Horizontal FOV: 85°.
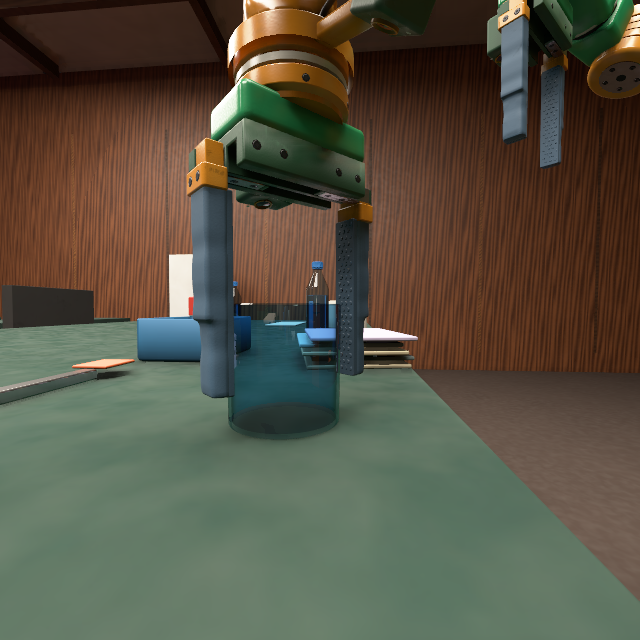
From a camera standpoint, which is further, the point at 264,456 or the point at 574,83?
the point at 574,83

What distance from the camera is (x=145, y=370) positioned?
0.384 metres

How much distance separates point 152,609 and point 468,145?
5.517 metres

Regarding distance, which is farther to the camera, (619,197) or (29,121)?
(29,121)

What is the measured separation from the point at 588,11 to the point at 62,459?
2.019 feet

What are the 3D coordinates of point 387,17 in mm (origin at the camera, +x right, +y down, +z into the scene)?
(25, -112, 129)

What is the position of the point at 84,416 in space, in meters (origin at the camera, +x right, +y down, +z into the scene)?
(-0.148, 0.061, 0.220)

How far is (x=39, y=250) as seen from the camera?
5269 millimetres

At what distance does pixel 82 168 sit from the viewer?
203.24 inches

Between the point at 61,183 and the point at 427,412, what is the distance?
6.664m

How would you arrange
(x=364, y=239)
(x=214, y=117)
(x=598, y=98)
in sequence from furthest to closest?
(x=598, y=98), (x=364, y=239), (x=214, y=117)

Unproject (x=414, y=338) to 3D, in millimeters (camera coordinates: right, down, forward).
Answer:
(105, 21, 388)

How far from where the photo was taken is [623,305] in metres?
4.517

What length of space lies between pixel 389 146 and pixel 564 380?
3652 millimetres

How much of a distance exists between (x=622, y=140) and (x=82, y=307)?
6158mm

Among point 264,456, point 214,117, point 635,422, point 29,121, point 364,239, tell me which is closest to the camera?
point 264,456

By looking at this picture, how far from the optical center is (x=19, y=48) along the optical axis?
437.7cm

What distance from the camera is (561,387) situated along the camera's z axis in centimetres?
369.0

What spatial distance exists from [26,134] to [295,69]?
7.199m

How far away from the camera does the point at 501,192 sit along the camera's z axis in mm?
4615

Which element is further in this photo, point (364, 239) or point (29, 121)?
point (29, 121)

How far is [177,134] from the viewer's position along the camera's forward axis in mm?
5009

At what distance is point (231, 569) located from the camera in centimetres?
9.1
